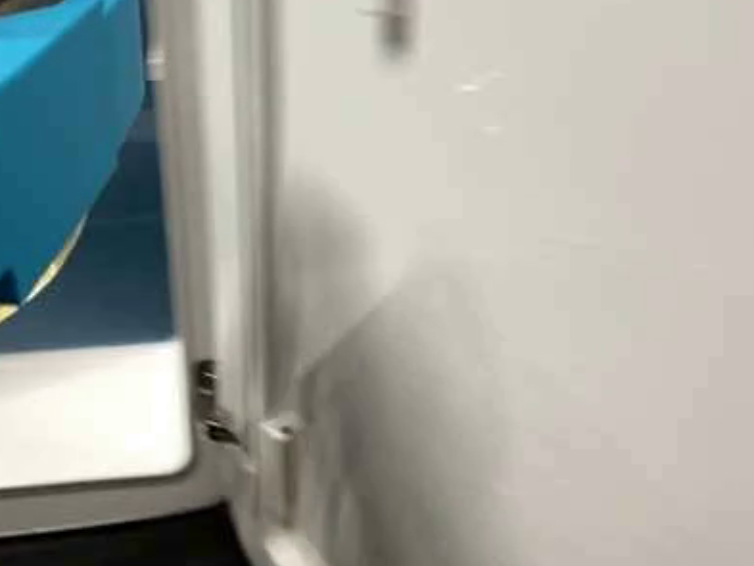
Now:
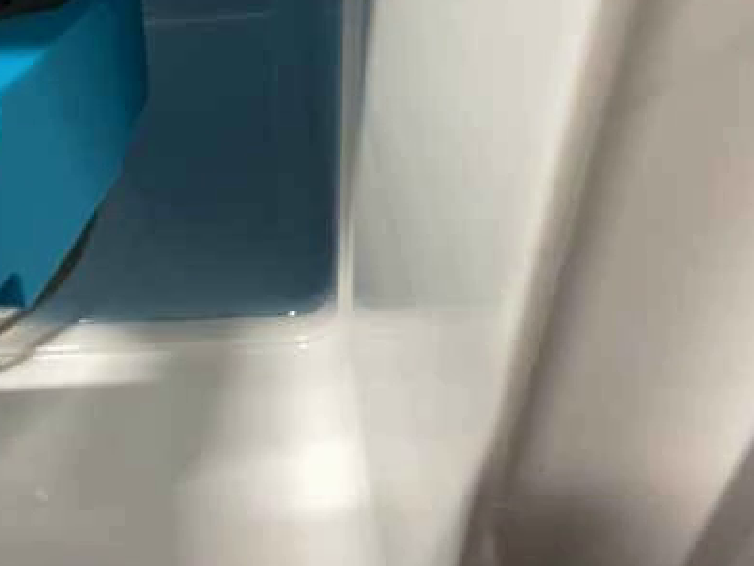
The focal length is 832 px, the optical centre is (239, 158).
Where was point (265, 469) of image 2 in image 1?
[142, 394]
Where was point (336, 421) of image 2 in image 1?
[174, 377]
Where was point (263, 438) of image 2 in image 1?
[142, 384]
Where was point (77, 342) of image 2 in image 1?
[61, 356]
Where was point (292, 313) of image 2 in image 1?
[160, 340]
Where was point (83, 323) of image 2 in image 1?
[63, 349]
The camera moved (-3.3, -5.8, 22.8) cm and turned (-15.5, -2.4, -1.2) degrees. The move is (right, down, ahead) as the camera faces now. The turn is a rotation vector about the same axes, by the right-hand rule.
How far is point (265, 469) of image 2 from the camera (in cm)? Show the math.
In image 1: (142, 394)
Lens distortion: small
Corrected for the turn = (142, 394) rotated by (15.5, 2.4, 1.2) degrees = (178, 161)
Shift in y = 161 - 469 = -308 px
Pixels from centre = 161 - 158 = 3 px
Depth = (focal length · move down - pixels from centre · move ahead) / shift = (832 · (-5.8) - 3 · 22.8) / (-308) = (-4825.6 - 68.4) / (-308) = -4894 / (-308) = 15.9 cm
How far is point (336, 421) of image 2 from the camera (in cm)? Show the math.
In image 1: (174, 377)
Lens distortion: small
Corrected for the turn = (174, 377) rotated by (15.5, 2.4, 1.2) degrees = (209, 146)
Shift in y = 146 - 421 = -275 px
Pixels from centre = 146 - 158 = -12 px
Depth = (focal length · move down - pixels from centre · move ahead) / shift = (832 · (-5.8) - (-12) · 22.8) / (-275) = (-4825.6 - (-273.6)) / (-275) = -4552 / (-275) = 16.6 cm
